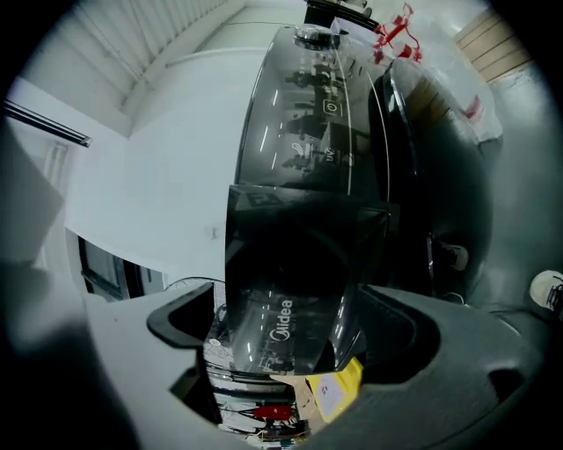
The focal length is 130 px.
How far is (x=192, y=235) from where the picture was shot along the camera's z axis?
2.827 ft

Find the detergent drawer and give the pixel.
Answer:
(287, 255)

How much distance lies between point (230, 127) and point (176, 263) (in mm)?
1139

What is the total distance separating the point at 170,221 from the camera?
33.03 inches

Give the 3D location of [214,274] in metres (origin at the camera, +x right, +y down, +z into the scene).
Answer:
(-0.503, 0.390, 0.881)

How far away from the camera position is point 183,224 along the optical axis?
85.2 centimetres

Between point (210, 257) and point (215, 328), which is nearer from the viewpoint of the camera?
point (215, 328)

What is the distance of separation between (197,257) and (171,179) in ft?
2.092

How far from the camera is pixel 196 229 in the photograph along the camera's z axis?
0.865 metres

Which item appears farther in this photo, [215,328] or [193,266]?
[193,266]

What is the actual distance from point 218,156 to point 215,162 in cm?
5.2

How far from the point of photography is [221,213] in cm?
88.4

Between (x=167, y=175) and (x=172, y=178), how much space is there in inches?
2.68

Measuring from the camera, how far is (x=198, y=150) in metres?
0.852

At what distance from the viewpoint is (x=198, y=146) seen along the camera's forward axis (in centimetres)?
85.1

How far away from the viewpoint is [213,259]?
880mm

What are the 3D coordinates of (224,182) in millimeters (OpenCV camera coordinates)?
(-410, -282, 881)
